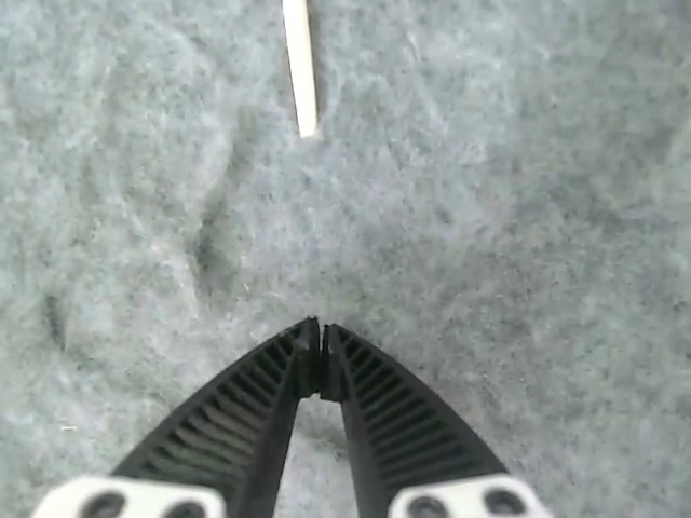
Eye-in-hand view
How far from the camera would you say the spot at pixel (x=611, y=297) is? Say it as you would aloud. twelve centimetres
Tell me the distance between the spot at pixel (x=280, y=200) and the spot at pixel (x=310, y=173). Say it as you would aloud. one centimetre
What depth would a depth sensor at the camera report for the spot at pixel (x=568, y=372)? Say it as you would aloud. twelve centimetres
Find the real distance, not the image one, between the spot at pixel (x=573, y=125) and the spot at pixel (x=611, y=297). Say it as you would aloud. four centimetres
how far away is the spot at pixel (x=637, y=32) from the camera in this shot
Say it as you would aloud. twelve centimetres
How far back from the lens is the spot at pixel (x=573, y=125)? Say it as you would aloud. twelve centimetres
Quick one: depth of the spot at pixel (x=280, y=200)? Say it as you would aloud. thirteen centimetres
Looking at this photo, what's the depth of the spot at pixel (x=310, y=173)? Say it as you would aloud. twelve centimetres
